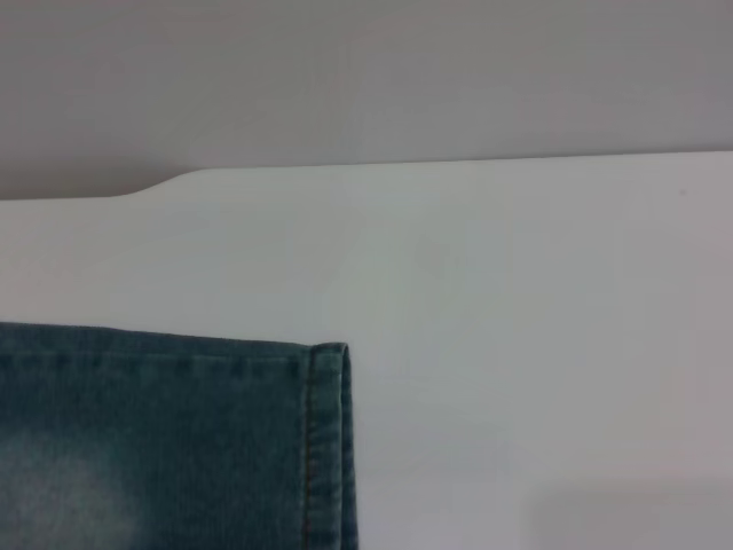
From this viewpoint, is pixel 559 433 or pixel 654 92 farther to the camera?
pixel 654 92

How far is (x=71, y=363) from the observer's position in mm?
357

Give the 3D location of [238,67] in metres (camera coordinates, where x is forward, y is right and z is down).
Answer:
(0.402, -0.078, -0.121)

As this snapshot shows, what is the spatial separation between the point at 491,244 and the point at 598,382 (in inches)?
4.11

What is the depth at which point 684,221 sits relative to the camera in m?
0.418

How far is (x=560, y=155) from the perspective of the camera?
1.522 ft

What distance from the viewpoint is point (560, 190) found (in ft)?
1.437

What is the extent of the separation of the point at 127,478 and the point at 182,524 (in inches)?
1.41

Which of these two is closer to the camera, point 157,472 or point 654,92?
point 157,472

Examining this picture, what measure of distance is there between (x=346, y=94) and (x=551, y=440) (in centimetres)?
23.1

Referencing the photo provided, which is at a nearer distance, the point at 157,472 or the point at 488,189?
the point at 157,472

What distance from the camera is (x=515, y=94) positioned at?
0.422 m

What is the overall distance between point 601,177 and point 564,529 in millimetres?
235

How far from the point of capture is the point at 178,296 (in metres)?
0.388

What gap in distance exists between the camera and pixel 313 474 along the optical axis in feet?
1.027

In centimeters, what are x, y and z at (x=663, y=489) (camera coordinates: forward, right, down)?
(30.8, 12.7, 9.4)

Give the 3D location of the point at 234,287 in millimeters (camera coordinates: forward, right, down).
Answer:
(392, -79, 6)

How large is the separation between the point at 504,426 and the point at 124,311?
0.695ft

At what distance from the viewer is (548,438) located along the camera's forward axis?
0.326 meters

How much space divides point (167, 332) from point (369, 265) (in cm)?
11.7

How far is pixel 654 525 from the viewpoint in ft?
0.978
